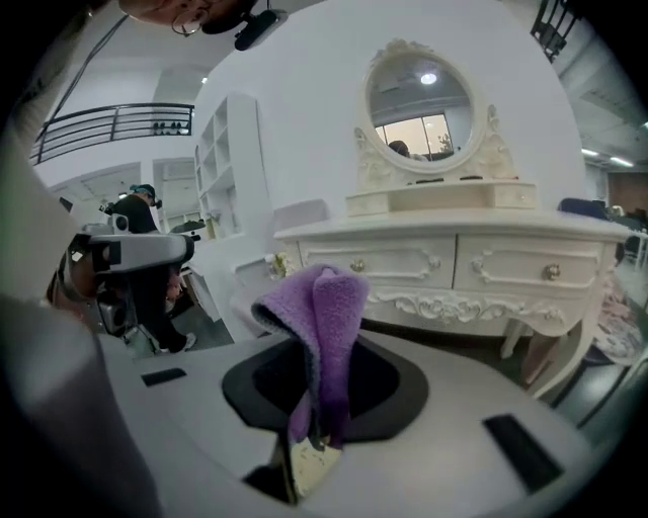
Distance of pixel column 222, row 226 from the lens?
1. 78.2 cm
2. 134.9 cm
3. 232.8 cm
2.
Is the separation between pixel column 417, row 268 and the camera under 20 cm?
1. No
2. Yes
1.
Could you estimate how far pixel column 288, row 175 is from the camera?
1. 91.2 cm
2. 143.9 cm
1.
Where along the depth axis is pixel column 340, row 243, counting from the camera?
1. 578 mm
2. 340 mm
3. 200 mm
2.
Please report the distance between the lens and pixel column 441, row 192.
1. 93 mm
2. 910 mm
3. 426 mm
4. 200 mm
3.
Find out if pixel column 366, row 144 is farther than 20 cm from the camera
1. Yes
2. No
1.
